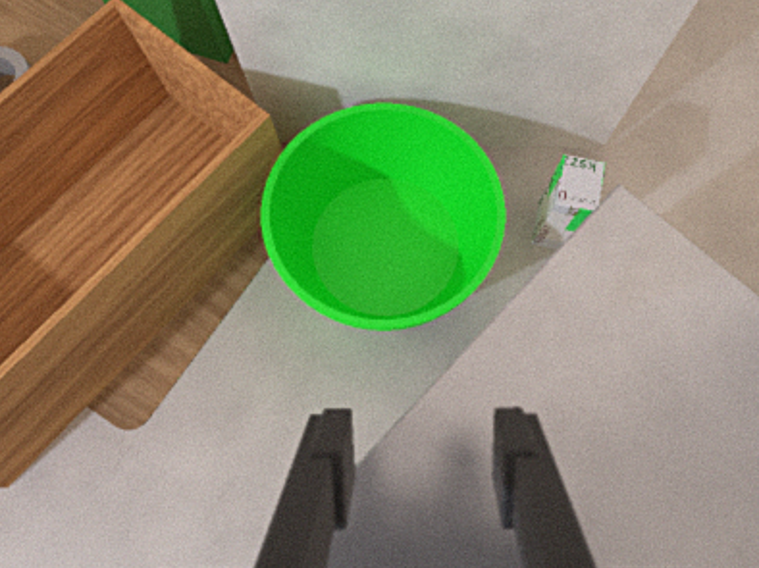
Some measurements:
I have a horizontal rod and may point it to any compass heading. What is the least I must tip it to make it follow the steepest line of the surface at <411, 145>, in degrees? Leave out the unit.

73

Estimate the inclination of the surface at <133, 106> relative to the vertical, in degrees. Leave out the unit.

0

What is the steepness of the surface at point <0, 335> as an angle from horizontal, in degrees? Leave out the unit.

0

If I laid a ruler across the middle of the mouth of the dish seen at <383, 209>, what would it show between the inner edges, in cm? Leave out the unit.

13.1

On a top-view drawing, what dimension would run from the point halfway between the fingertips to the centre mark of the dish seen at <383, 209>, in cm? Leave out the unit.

13.8

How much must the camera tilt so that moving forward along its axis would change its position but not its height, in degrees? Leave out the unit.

73

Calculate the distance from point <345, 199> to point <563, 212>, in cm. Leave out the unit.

14.6

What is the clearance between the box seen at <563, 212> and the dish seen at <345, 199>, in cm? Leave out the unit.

2.9

